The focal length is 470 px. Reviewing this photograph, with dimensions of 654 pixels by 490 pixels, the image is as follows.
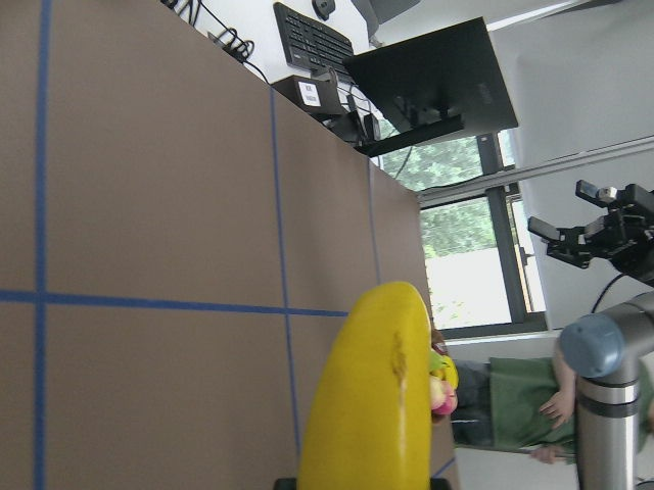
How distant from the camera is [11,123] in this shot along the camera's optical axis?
1.426 ft

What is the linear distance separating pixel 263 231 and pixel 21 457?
1.448 ft

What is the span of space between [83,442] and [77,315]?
0.118 meters

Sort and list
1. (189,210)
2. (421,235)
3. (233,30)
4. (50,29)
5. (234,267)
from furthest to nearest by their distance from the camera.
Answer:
(421,235)
(233,30)
(234,267)
(189,210)
(50,29)

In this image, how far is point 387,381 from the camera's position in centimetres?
19.3

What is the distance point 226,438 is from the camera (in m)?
0.605

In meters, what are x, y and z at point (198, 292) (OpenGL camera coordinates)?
(-0.164, -0.058, -0.608)

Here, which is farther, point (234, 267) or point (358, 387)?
point (234, 267)

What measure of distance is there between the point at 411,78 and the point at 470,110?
0.753 feet

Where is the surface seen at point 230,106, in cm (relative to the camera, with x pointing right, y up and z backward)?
(-15.0, 21.8, -73.5)

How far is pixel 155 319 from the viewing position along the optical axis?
54.1cm

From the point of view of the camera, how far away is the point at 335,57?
1381 millimetres

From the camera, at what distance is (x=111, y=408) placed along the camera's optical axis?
473 millimetres

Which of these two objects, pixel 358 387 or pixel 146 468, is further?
pixel 146 468

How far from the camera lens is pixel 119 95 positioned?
1.801ft

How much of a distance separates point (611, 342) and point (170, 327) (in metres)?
0.585

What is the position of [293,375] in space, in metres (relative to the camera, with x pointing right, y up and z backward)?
(-0.053, -0.205, -0.758)

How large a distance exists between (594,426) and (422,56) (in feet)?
2.644

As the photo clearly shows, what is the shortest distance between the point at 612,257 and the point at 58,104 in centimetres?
74.7

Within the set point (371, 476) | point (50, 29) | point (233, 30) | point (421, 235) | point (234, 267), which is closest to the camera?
point (371, 476)

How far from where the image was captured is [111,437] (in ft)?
1.535

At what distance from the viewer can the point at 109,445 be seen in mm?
465

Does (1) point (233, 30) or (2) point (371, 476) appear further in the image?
(1) point (233, 30)
